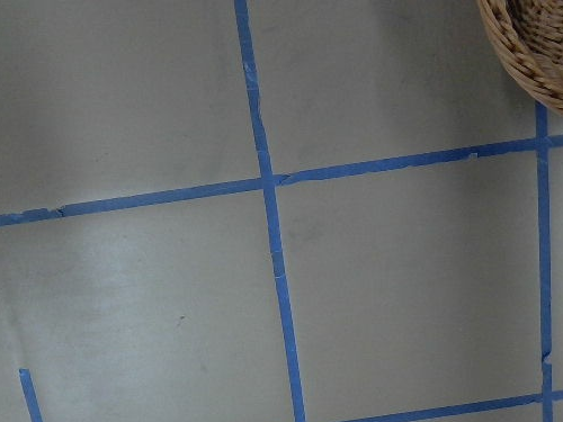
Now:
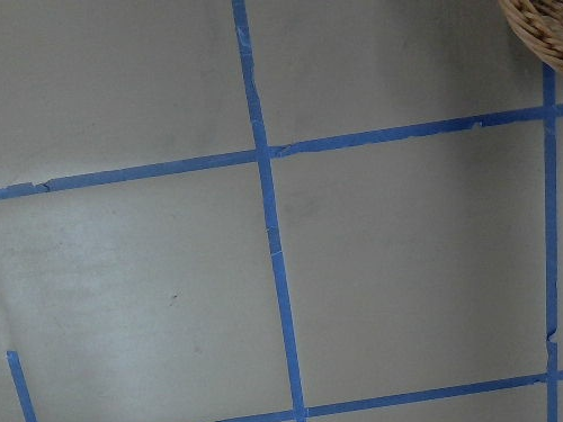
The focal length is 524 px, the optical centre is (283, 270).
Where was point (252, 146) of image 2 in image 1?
[258, 175]
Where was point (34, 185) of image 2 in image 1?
[49, 210]
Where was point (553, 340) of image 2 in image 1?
[548, 361]
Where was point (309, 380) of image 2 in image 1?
[311, 399]
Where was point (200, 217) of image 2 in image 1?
[208, 242]
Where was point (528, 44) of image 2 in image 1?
[520, 82]
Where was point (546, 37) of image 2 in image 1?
[537, 76]
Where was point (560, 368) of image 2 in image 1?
[555, 388]
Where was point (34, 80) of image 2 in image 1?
[51, 112]
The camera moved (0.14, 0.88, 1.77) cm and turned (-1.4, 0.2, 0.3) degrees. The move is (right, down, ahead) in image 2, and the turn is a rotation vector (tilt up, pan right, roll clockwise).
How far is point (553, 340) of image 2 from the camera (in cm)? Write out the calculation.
Match in image 1: (548, 361)
Lens distortion: small
Corrected for the turn = (548, 361) rotated by (1.4, -0.2, -0.3) degrees = (545, 346)
Disparity in x = 545 - 553 = -8 px, too small to triangulate
Depth ≈ 47.7 cm
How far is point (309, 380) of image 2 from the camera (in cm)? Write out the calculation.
Match in image 1: (311, 399)
Lens distortion: small
Corrected for the turn = (311, 399) rotated by (1.4, -0.2, -0.3) degrees = (310, 385)
Disparity in y = 385 - 380 = 5 px, too small to triangulate
Depth ≈ 47.9 cm
